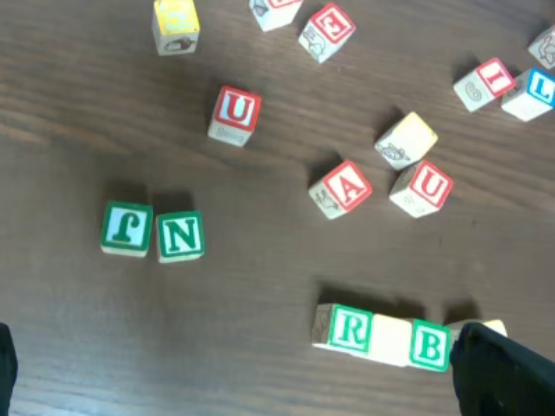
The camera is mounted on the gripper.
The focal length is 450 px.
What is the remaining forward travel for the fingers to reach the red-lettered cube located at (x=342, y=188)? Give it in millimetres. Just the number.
227
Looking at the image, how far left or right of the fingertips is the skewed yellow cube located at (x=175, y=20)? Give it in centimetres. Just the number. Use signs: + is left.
4.0
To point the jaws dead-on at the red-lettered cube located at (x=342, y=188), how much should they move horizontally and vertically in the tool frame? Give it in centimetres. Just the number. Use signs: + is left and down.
[-8.3, 7.2]
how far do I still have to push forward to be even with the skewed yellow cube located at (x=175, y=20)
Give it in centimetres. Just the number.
28.9
